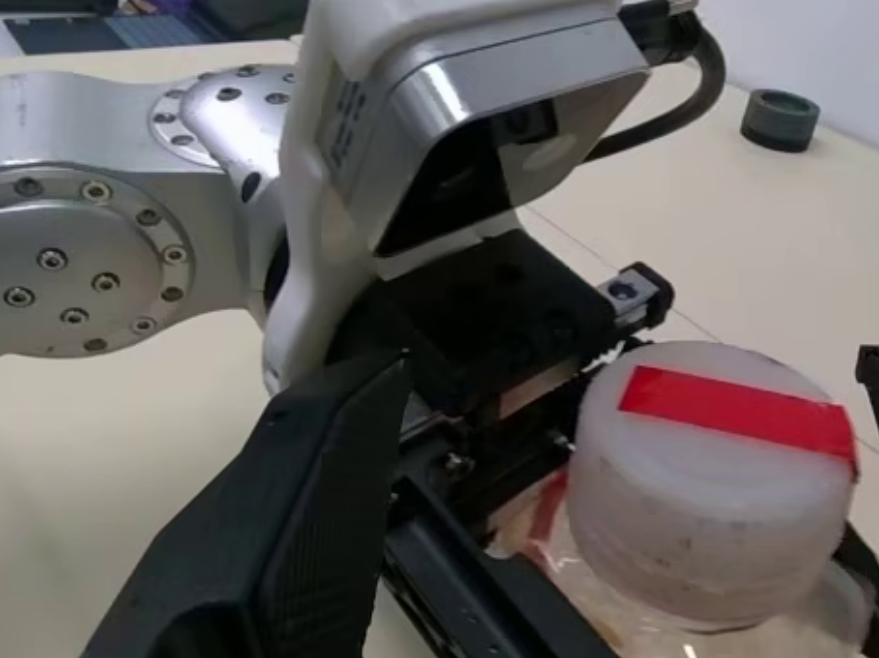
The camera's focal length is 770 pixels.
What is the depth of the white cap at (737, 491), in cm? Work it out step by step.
Physical size ~ 3.9 cm
Edges: (578, 452), (845, 518)
Apparent size = sqrt((845 - 578)**2 + (518 - 452)**2) = 275 px
Distance = focal length * physical size / apparent size = 770 * 3.9 / 275 = 10.9 cm
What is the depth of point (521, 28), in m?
0.107
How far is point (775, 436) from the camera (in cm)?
11.0
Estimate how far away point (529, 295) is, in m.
0.156
